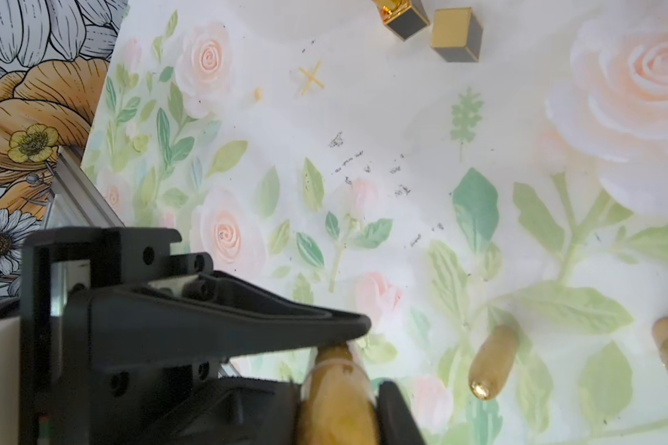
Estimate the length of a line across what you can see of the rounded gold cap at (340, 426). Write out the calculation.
Actual span ≈ 1.6 cm
Opposite edges: (298, 426), (378, 426)
Span in the image = 378 - 298 = 80 px
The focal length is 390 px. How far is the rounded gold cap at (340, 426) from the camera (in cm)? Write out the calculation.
Depth = focal length · actual span / span in the image = 390 · 1.6 / 80 = 7.8 cm
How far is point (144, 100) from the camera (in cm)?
48.1
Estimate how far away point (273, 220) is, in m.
0.372
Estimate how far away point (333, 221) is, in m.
0.336
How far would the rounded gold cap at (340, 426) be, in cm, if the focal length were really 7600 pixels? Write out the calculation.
Depth = focal length · actual span / span in the image = 7600 · 1.6 / 80 = 152.0 cm
